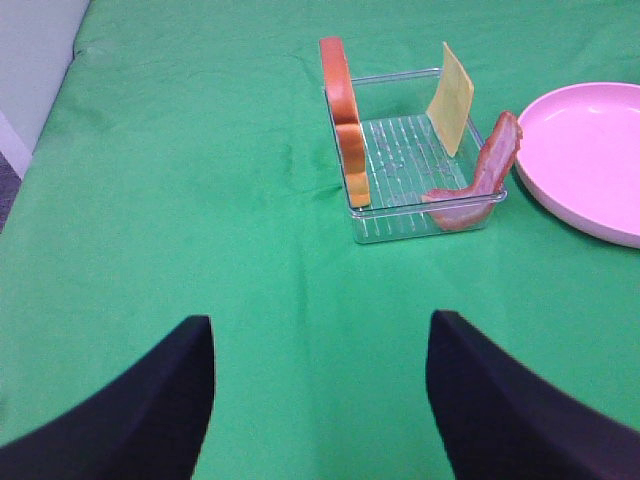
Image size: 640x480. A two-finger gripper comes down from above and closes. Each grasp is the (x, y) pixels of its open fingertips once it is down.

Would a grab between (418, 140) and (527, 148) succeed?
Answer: Yes

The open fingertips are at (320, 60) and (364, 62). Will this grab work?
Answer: No

